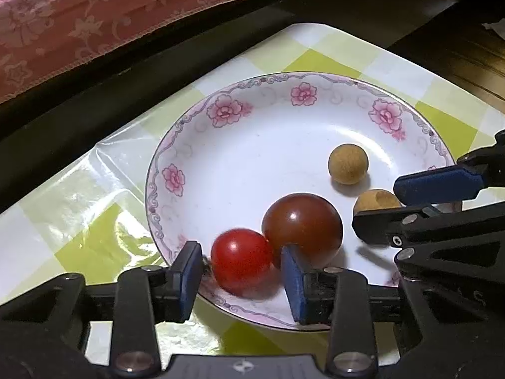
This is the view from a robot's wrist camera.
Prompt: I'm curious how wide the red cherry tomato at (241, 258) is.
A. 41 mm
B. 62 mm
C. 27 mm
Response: C

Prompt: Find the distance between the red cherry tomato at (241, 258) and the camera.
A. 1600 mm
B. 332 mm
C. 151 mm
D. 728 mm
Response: C

